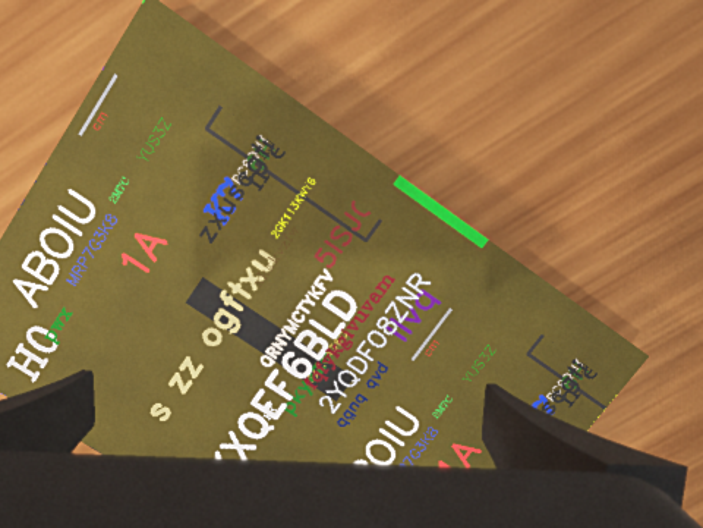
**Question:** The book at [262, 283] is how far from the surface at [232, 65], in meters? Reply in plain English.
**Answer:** The surface at [232, 65] and the book at [262, 283] sit about 0.082 m from each other.

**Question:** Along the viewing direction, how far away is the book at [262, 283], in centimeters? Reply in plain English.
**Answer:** The z-distance from the camera to the book at [262, 283] is 19.4 cm.

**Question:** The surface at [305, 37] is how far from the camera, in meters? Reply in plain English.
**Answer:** The surface at [305, 37] sits 0.195 m from the camera.

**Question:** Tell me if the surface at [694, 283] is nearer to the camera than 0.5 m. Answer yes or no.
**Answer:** yes

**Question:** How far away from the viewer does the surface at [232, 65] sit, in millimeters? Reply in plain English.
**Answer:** Measured from the camera, the surface at [232, 65] is 180 mm away.

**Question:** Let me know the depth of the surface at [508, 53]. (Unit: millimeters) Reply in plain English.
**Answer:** Looking through the camera, the surface at [508, 53] is about 202 mm away.

